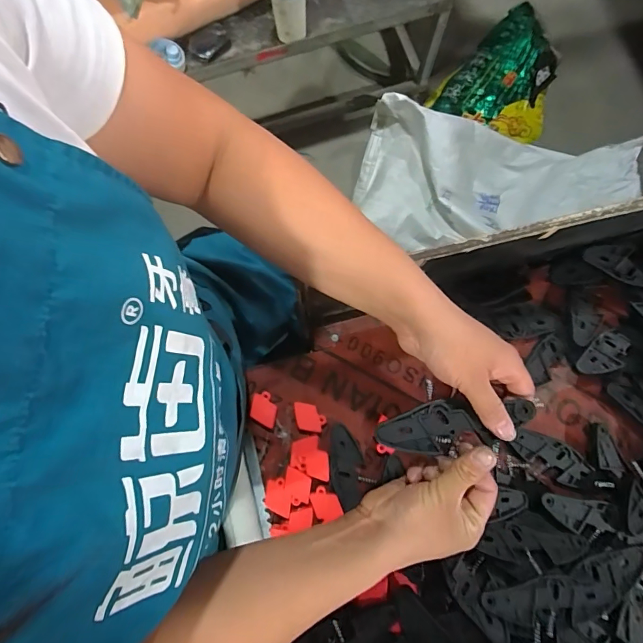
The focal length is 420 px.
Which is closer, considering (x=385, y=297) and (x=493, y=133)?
(x=385, y=297)

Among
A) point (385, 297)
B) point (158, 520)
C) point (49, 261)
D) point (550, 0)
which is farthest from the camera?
point (550, 0)

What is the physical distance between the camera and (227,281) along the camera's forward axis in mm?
509

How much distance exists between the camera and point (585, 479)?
474 millimetres

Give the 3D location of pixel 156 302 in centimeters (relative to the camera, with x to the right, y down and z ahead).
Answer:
(-8.8, -1.0, 22.3)

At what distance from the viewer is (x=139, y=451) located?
21.7 centimetres

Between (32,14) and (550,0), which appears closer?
(32,14)

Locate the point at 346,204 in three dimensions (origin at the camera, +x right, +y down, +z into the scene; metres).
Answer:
(0.020, -0.092, 0.328)

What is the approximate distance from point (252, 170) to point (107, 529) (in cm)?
24.5

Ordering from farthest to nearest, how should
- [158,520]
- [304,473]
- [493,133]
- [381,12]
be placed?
[493,133]
[381,12]
[304,473]
[158,520]

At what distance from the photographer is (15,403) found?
163 millimetres

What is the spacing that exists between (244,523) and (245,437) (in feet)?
0.307

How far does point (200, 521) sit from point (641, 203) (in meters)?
0.447

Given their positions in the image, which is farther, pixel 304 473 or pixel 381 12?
pixel 381 12

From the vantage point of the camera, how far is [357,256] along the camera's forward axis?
31.6 centimetres

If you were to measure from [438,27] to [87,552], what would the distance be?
1.391m

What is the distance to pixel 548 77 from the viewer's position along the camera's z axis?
4.380ft

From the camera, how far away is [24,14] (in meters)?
0.177

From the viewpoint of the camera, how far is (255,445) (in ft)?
1.607

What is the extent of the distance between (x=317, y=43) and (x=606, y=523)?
111.0cm

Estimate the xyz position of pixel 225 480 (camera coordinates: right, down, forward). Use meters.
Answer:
(-0.065, 0.107, 0.280)

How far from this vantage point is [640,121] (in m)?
1.311

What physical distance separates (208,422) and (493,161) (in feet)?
4.401
